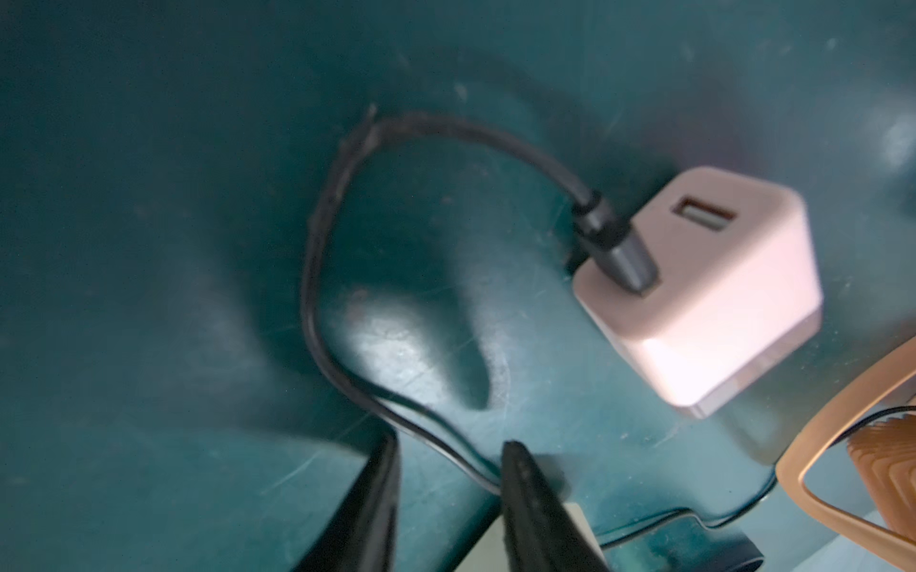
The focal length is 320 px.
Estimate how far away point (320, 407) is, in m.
0.082
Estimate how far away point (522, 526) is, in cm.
7.3
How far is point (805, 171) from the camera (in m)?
0.091
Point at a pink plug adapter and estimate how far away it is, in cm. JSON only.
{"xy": [730, 312], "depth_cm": 6.7}
